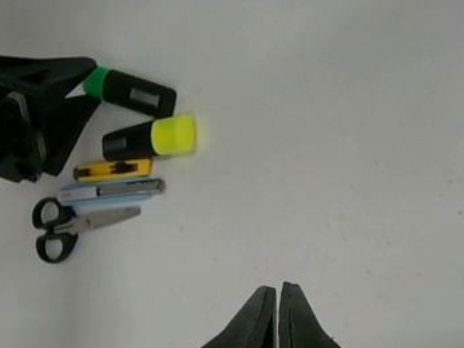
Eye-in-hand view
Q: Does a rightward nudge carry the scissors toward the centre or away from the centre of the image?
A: Toward the centre
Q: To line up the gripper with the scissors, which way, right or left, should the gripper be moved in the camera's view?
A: Left
